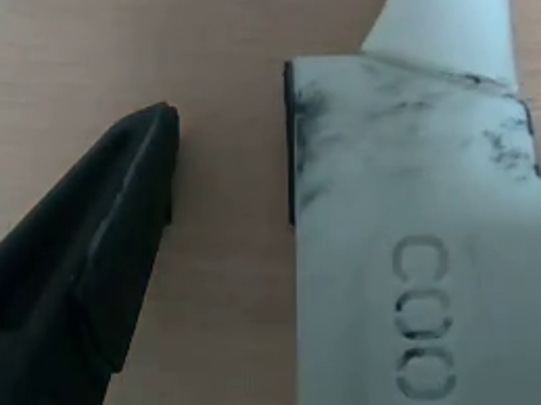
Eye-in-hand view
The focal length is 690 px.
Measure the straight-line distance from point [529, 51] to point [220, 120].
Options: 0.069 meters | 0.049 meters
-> 0.069 meters
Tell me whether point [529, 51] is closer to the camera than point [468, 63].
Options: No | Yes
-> No
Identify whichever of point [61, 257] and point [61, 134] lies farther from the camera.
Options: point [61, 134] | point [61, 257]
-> point [61, 134]
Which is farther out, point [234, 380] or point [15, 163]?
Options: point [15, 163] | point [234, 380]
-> point [15, 163]
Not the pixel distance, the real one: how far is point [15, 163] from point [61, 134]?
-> 0.011 meters.
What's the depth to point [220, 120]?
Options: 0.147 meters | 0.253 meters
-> 0.147 meters
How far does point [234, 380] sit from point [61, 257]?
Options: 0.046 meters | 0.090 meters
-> 0.046 meters
